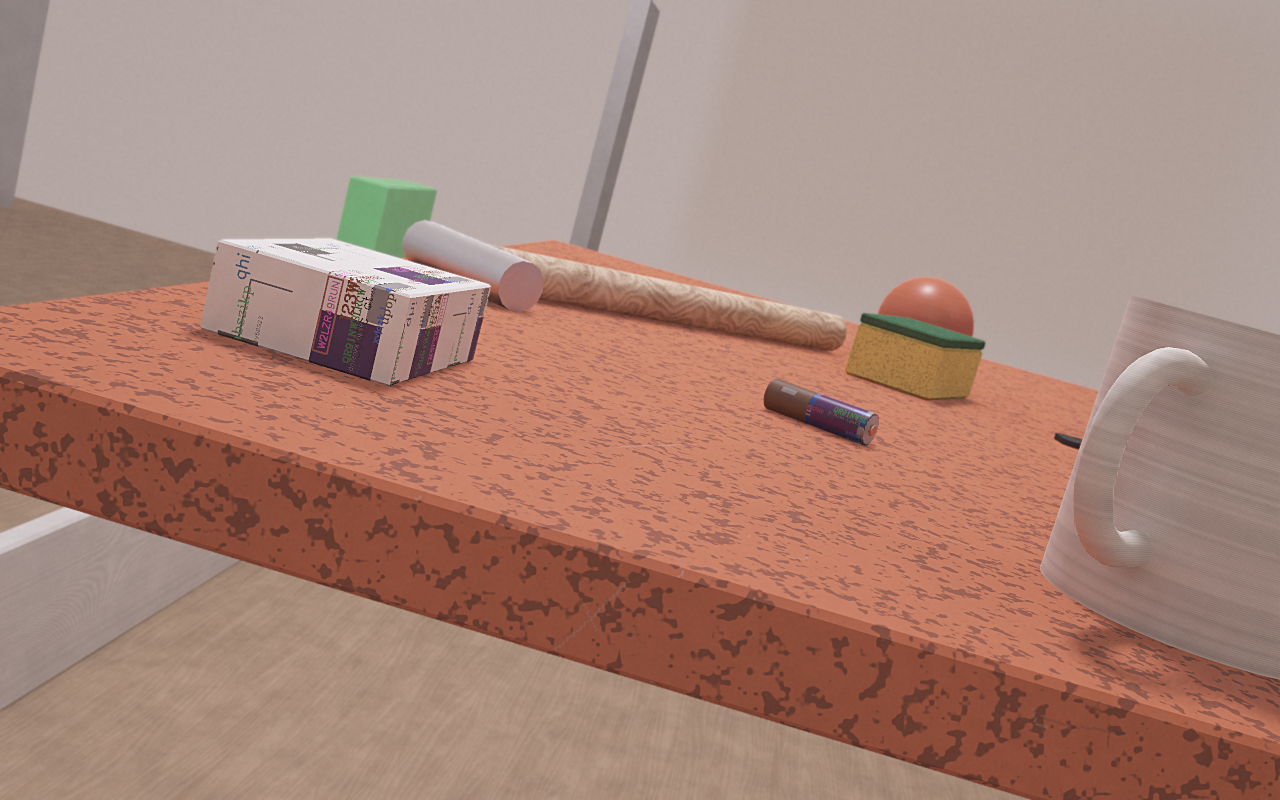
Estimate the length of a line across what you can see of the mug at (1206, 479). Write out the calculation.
Physical size ≈ 8.8 cm
Opposite edges: (1154, 638), (1257, 329)
Size in pixels = √((1257 - 1154)² + (638 - 329)²) = 326 px
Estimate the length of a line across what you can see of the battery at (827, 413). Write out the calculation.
Physical size ≈ 5.2 cm
Opposite edges: (765, 390), (876, 432)
Size in pixels = √((876 - 765)² + (432 - 390)²) = 119 px
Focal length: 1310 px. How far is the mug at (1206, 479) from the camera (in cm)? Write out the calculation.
Depth = focal length × physical size / size in pixels = 1310 × 8.8 / 326 = 35.4 cm
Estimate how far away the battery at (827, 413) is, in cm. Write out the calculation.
Depth = focal length × physical size / size in pixels = 1310 × 5.2 / 119 = 57.2 cm
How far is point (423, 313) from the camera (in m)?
0.427
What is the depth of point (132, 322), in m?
0.409
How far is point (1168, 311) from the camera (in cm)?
36.6
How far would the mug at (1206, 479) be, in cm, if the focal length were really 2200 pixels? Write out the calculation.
Depth = focal length × physical size / size in pixels = 2200 × 8.8 / 326 = 59.4 cm
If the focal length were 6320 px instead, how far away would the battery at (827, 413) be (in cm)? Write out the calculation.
Depth = focal length × physical size / size in pixels = 6320 × 5.2 / 119 = 276.2 cm
